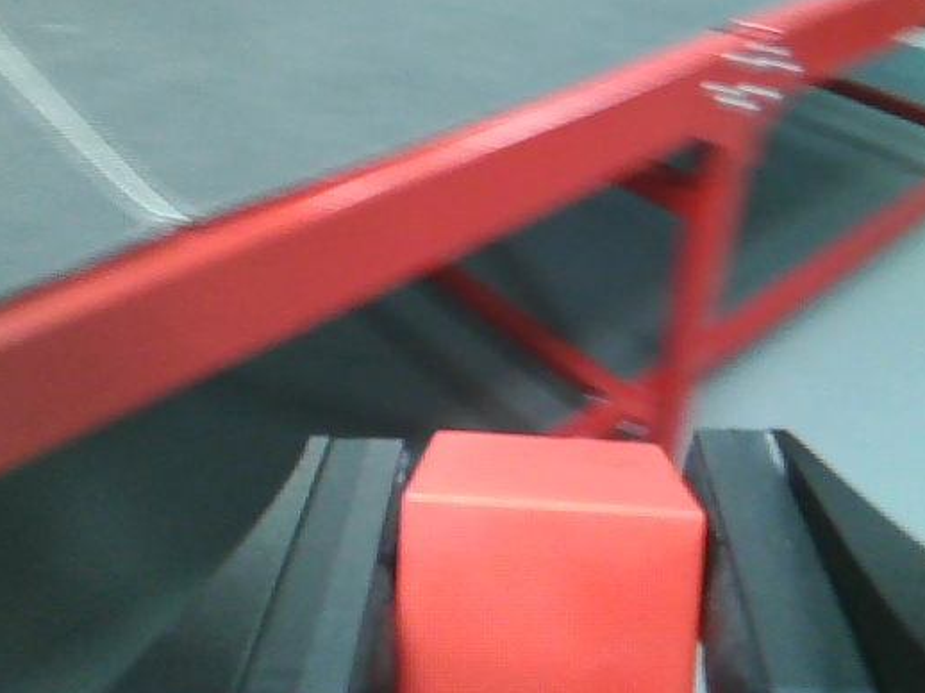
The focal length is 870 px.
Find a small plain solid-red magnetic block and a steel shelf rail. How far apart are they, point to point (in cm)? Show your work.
Small plain solid-red magnetic block: pixel (550, 551), depth ≈ 9.8 cm
Steel shelf rail: pixel (174, 309), depth ≈ 59.4 cm
Difference across the image ≈ 24.7 cm
Depth difference = 59.4 - 9.8 = 49.6 cm
Total distance = √(difference across the image² + depth difference²) = √(24.7² + 49.6²) = 55.4 cm
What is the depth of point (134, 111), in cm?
75.8
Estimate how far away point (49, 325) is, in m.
0.541
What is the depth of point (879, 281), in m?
1.834
